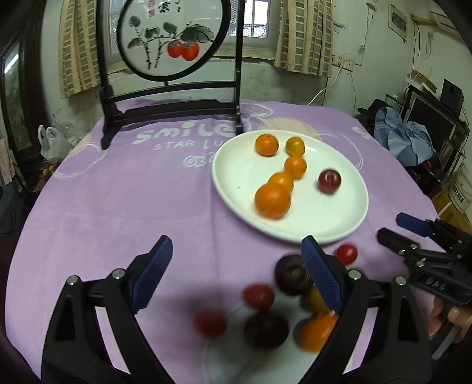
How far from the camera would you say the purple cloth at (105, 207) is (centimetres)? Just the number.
22.7
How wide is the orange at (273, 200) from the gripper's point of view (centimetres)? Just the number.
4.5
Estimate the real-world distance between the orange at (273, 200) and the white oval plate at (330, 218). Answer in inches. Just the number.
3.9
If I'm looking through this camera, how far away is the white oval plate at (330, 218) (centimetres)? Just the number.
23.5
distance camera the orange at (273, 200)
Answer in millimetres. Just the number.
212
